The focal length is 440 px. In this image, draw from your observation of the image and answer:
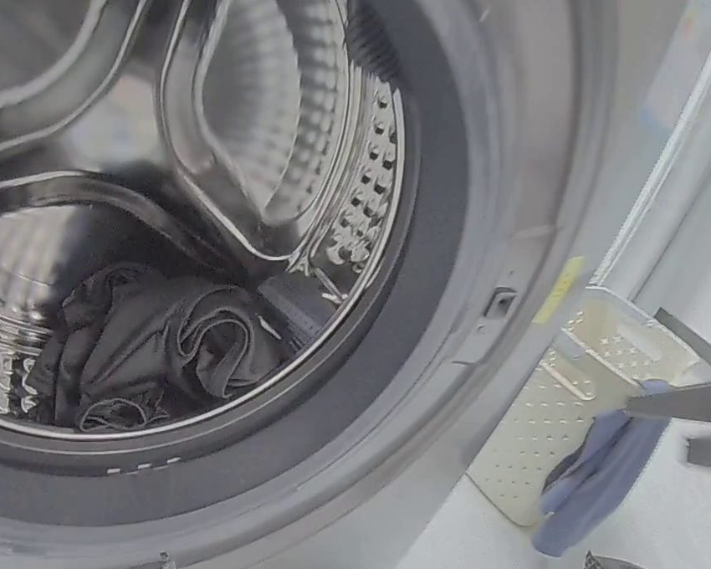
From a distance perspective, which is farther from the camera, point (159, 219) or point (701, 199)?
point (701, 199)

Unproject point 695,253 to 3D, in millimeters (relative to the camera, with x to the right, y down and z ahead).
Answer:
(1598, -196, 1730)

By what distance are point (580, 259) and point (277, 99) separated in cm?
32.7

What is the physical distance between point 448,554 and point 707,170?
1996 mm

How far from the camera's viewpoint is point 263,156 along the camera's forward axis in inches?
17.66

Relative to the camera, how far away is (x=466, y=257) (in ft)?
0.72

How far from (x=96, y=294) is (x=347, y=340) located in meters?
0.21

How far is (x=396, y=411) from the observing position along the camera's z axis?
0.883 ft

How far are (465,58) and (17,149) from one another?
1.186 ft

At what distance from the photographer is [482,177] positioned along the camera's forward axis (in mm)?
192

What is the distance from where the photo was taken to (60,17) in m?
0.28

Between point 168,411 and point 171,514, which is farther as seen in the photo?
point 168,411

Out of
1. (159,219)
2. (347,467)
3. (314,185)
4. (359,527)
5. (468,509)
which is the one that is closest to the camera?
(347,467)

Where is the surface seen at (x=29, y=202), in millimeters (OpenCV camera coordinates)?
(-292, -82, 341)

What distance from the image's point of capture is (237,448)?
0.27 meters

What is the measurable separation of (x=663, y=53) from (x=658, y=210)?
185.5 cm

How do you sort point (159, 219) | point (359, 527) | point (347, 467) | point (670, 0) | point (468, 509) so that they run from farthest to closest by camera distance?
point (468, 509) → point (159, 219) → point (359, 527) → point (347, 467) → point (670, 0)

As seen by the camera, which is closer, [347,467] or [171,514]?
[171,514]

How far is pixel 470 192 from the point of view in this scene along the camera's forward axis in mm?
194

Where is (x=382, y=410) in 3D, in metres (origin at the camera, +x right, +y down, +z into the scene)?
(0.017, 0.077, 0.260)

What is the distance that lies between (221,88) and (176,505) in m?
0.35

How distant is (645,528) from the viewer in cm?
73.0

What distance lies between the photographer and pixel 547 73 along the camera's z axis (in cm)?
18.0
